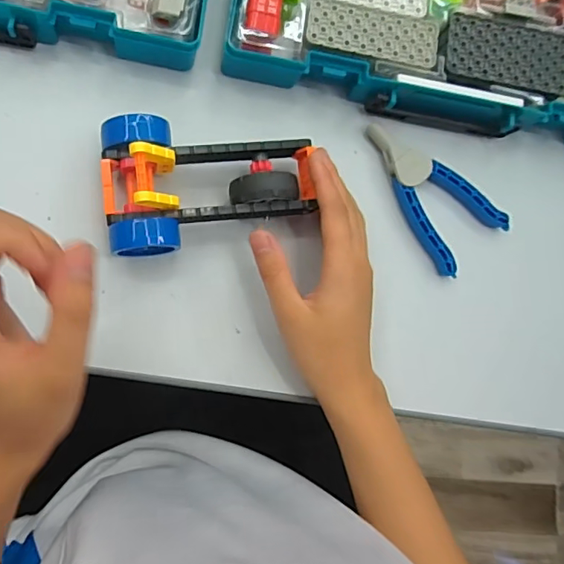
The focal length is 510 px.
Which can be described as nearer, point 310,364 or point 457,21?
point 310,364

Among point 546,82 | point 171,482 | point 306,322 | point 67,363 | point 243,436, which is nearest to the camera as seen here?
point 67,363

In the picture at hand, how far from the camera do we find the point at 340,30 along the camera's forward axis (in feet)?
1.242

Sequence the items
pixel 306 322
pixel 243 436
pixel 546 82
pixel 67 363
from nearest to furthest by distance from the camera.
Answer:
pixel 67 363, pixel 306 322, pixel 546 82, pixel 243 436

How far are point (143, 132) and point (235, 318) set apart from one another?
15.2 cm

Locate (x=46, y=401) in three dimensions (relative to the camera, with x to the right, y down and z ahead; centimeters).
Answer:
(-10.5, 5.3, 21.2)

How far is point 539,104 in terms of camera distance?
1.374 ft

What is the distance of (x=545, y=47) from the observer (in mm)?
422

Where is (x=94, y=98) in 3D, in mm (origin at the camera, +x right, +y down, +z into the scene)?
(-146, -142, 364)

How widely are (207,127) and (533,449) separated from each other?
1.088 meters

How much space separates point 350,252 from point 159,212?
5.19 inches

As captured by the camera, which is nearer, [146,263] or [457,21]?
[146,263]

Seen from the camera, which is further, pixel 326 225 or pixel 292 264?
pixel 292 264

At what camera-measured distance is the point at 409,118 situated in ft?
1.384

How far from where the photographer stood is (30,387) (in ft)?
0.667

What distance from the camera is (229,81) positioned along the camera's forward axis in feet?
1.291

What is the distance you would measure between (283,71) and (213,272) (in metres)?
0.161

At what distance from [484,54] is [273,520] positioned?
37.1 cm

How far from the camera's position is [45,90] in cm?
35.5

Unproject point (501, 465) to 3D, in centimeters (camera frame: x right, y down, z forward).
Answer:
(44.2, 37.8, 116.1)

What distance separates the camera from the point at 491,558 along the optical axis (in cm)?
115.0

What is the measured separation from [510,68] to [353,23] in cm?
12.7

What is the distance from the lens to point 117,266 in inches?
14.16
